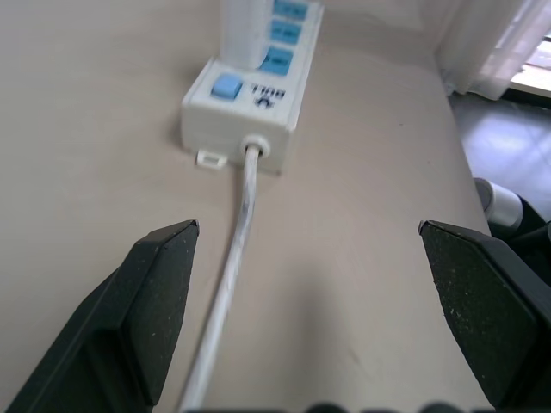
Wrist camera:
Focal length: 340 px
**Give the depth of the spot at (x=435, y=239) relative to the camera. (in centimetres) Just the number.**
9.4

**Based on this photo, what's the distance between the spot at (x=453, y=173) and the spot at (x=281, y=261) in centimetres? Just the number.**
13.6

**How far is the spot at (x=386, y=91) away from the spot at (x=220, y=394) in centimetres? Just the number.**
23.7

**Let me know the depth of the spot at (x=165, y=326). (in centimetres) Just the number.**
7.5

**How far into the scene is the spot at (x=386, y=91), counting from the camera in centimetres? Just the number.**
26.2

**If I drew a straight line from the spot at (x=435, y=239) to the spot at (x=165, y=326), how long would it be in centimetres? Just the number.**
7.4

